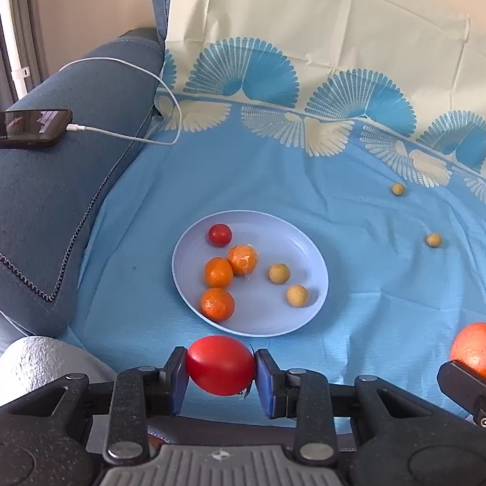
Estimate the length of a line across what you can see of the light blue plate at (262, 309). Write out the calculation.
Real size ~ 19.8 cm
Opposite edges: (171, 263), (328, 283)
Size in the image = sqrt((328 - 171)**2 + (283 - 263)**2) = 158 px
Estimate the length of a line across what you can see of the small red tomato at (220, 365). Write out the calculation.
Real size ~ 2.6 cm
Opposite edges: (220, 336), (220, 395)
Size in the image = 395 - 336 = 59 px
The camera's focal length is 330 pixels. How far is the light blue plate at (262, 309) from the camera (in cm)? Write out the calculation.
Distance from the camera = focal length * real size / size in the image = 330 * 19.8 / 158 = 41.4 cm
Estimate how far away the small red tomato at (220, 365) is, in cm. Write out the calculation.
Distance from the camera = focal length * real size / size in the image = 330 * 2.6 / 59 = 14.5 cm
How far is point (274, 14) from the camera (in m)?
0.53
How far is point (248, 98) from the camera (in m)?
0.68
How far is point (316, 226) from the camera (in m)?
0.49
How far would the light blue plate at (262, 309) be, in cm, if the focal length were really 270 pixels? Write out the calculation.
Distance from the camera = focal length * real size / size in the image = 270 * 19.8 / 158 = 33.8 cm
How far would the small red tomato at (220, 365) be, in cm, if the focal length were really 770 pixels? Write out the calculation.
Distance from the camera = focal length * real size / size in the image = 770 * 2.6 / 59 = 33.9 cm
